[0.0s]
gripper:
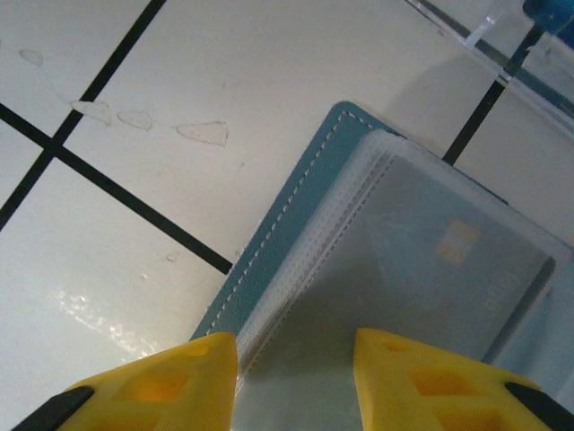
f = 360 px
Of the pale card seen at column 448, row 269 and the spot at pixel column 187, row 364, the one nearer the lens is the spot at pixel column 187, row 364.
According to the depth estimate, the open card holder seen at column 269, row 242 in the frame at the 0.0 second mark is 99 mm from the camera.
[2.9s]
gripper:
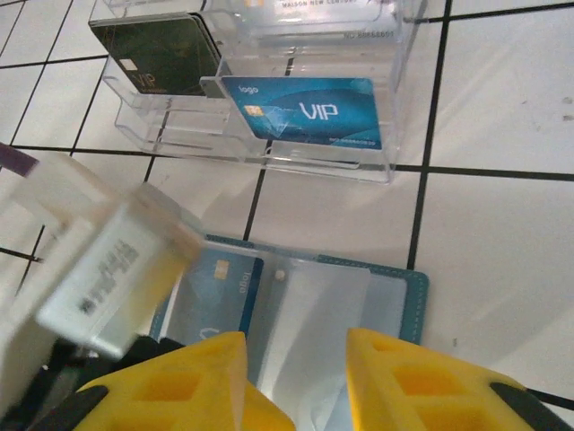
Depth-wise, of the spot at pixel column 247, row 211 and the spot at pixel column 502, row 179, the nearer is the spot at pixel column 502, row 179.
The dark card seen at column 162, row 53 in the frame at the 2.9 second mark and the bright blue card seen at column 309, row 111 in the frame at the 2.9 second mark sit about 101 mm from each other.
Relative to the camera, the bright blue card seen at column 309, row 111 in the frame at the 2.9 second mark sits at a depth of 193 mm.
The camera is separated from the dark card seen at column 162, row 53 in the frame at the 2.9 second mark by 215 mm.
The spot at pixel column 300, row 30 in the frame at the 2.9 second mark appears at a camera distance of 181 mm.
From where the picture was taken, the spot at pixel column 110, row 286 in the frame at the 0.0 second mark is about 104 mm away.
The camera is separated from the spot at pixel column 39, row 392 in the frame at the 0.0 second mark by 102 mm.
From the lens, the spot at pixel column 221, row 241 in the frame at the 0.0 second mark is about 105 mm away.
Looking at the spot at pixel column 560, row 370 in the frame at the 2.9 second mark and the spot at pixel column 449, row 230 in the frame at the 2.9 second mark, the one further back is the spot at pixel column 449, row 230 in the frame at the 2.9 second mark.
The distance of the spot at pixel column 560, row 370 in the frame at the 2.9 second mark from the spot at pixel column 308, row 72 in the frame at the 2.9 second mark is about 209 mm.
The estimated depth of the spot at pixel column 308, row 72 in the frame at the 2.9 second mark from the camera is 235 mm.
